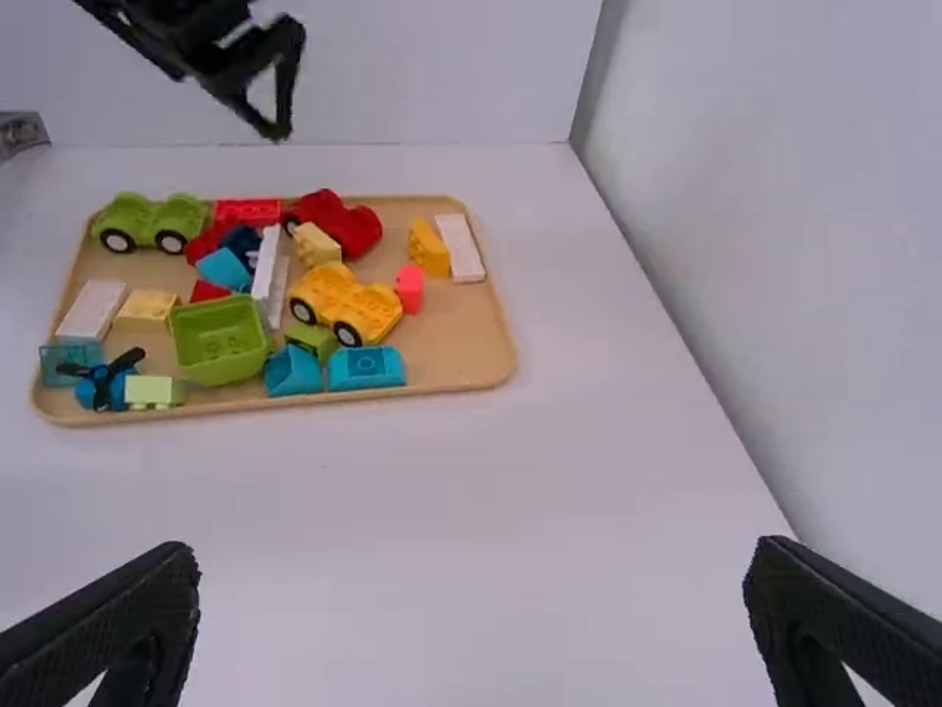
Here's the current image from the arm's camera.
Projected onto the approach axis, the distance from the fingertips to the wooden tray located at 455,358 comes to 39.3cm.
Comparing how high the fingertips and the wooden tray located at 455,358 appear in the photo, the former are lower.
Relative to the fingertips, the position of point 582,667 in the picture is lower.
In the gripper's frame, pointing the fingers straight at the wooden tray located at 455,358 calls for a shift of 1.8cm left and 15.0cm down.
